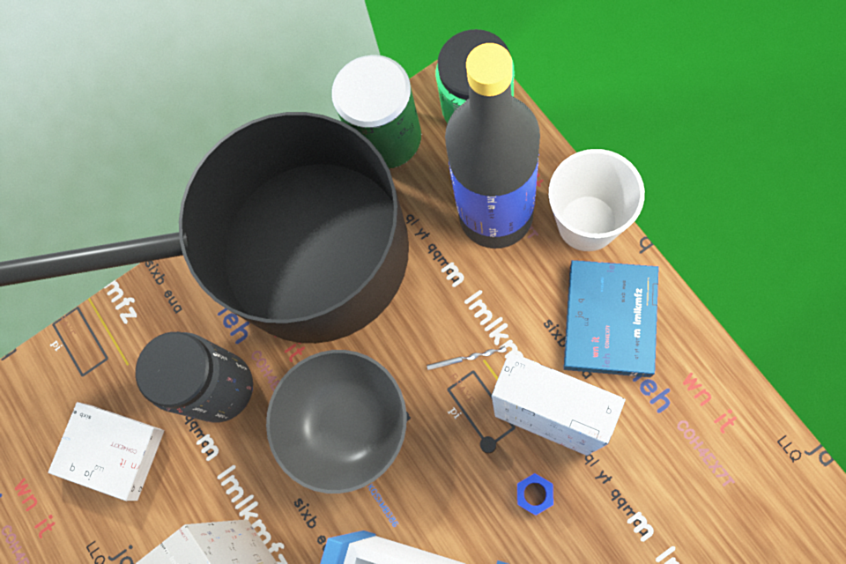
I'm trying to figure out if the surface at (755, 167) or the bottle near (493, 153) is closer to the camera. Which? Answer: The bottle near (493, 153) is nearer the lens.
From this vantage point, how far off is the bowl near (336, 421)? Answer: Roughly 80.0 cm from the viewpoint.
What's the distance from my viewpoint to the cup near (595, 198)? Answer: That's 83.0 cm.
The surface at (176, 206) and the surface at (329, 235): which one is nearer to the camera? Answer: Pretty sure it's the surface at (329, 235).
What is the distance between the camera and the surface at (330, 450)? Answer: It's 79.3 cm away.
